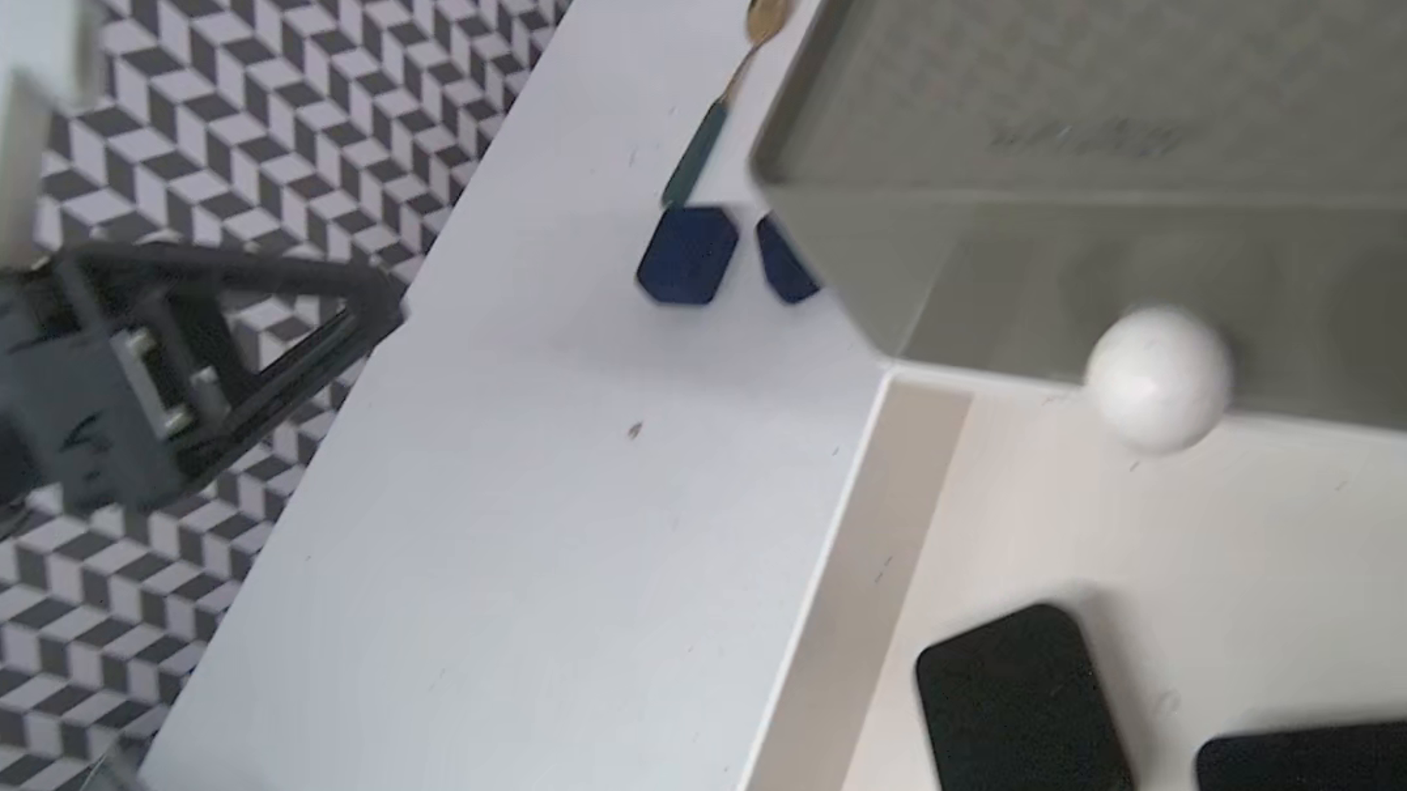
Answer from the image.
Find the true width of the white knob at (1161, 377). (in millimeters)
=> 27 millimeters
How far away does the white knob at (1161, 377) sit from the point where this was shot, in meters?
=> 0.169 meters
